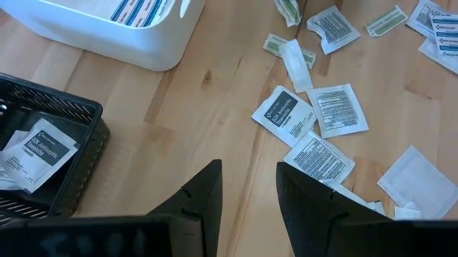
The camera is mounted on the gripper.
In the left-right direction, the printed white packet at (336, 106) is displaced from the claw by 0.104 metres to the right.
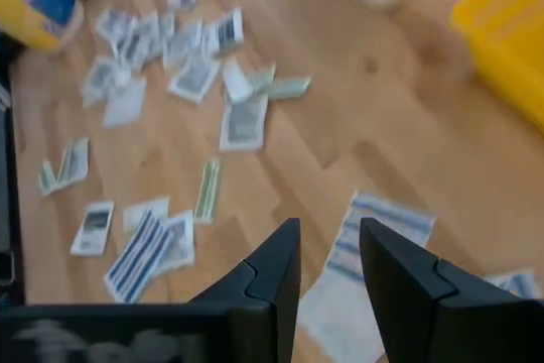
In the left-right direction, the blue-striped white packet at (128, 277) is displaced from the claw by 0.182 metres to the left.
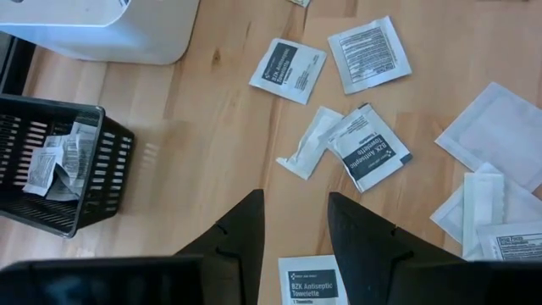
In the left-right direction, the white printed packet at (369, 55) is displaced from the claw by 0.068 metres to the right.
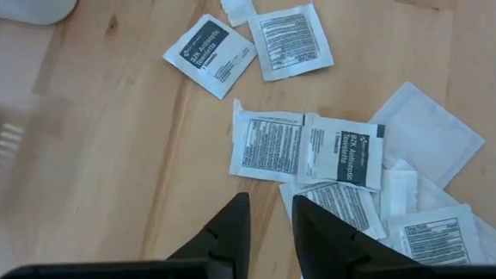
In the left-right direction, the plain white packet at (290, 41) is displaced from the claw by 0.021 metres to the right.
